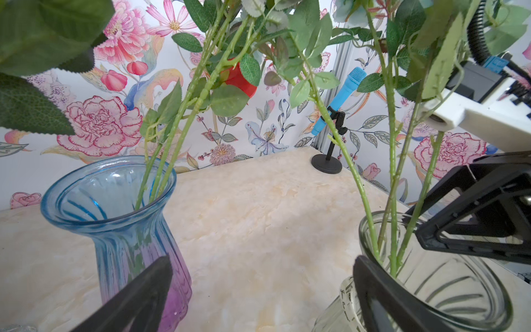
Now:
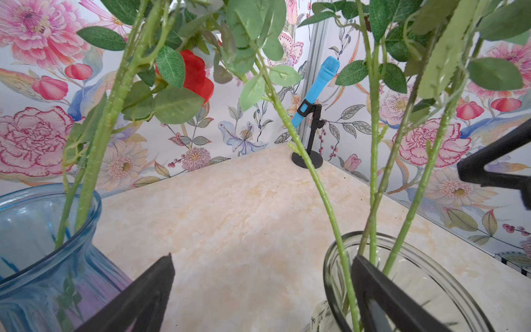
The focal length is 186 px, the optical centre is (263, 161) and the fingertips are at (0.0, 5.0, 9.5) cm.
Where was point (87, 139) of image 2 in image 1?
[164, 121]
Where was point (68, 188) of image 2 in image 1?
[148, 160]
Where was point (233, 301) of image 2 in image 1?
[258, 283]
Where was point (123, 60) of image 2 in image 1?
[201, 61]
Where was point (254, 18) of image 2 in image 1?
[303, 33]
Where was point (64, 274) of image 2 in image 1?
[134, 232]
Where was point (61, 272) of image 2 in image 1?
[133, 230]
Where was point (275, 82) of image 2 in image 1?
[319, 86]
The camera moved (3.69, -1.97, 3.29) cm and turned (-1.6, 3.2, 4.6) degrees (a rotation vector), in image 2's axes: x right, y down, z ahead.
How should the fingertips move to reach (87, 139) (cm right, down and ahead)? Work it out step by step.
In image 1: (164, 121)
Lens distortion: small
With the camera's turn undone = (164, 121) rotated by (1.6, -3.2, -4.6) degrees = (146, 123)
Shift in x = 146 - 87 = 59 px
Pixels from centre = 146 - 263 = -117 px
Depth = (focal length * move right - pixels from centre * move ahead) / shift = (186 * 3.69 - (-117) * 3.29) / 59 = (686.34 - (-384.93)) / 59 = 1071.27 / 59 = 18.2 cm
Right of the camera = (x - centre x) * depth / focal length = (87 - 263) * 18.2 / 186 = -17.2 cm
Down from the camera = (y - centre y) * depth / focal length = (139 - 161) * 18.2 / 186 = -2.2 cm
From the fingertips = (right, down, depth) - fingertips = (-17.2, -2.2, 18.2) - (0.0, 5.0, 9.5) = (-17.2, -7.2, 8.7) cm
If I closed now, would that point be between the fingertips? no
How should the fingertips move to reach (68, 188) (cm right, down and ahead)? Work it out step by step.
In image 1: (148, 160)
Lens distortion: small
With the camera's turn undone = (148, 160) rotated by (1.6, -3.2, -4.6) degrees = (133, 165)
Shift in x = 133 - 68 = 65 px
Pixels from centre = 133 - 263 = -130 px
Depth = (focal length * move right - pixels from centre * move ahead) / shift = (186 * 3.69 - (-130) * 3.29) / 65 = (686.34 - (-427.7)) / 65 = 1114.04 / 65 = 17.1 cm
Right of the camera ~ -17.9 cm
Down from the camera ~ 2.3 cm
From the fingertips = (right, down, depth) - fingertips = (-17.9, 2.3, 17.1) - (0.0, 5.0, 9.5) = (-17.9, -2.7, 7.6) cm
If I closed now, would that point be between the fingertips? no
